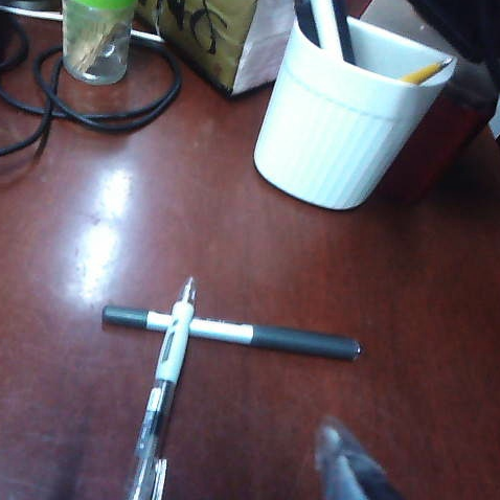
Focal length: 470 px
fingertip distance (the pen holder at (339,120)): 0.211m.
